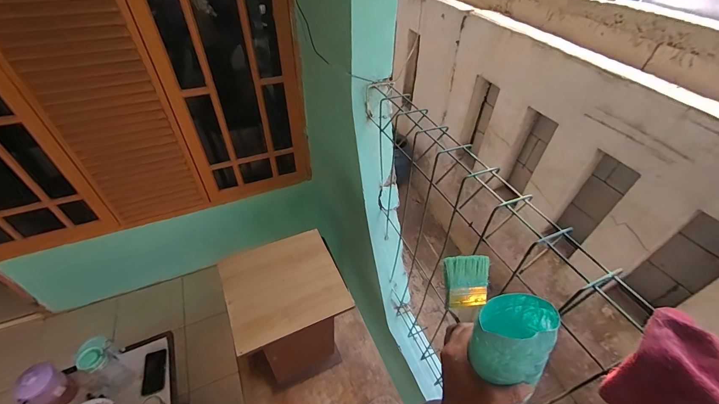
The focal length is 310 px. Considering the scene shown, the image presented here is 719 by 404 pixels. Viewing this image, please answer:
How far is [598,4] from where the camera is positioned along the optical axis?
4.779 feet

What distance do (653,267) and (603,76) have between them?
39.51 inches

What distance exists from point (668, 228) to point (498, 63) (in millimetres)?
1147

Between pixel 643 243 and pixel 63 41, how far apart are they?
2647mm

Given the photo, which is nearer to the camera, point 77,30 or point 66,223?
point 77,30

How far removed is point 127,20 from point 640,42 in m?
2.169

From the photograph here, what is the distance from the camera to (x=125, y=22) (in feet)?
4.176

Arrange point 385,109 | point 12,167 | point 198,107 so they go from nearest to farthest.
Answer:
point 385,109 → point 12,167 → point 198,107

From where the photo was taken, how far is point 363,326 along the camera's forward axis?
130.8cm

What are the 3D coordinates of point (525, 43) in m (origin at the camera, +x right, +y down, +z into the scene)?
(0.853, -0.817, 1.615)

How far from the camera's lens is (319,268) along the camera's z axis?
3.173 feet

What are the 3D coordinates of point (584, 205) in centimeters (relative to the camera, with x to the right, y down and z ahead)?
(126.0, 1.9, 176.4)

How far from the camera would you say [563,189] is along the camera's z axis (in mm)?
1755

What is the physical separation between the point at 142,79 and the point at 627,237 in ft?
8.002

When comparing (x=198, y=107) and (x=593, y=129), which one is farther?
(x=198, y=107)

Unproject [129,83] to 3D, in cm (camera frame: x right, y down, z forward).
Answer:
(-110.1, -56.7, 148.9)

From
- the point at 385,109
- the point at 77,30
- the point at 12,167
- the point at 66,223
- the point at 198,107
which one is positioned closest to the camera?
the point at 385,109

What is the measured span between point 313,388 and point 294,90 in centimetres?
144.8

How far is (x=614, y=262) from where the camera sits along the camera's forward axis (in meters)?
1.618

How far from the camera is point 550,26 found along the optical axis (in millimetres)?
1680

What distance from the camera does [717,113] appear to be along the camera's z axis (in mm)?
1157

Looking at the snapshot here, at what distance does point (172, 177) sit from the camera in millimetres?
1948

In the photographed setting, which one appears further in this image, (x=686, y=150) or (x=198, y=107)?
(x=198, y=107)
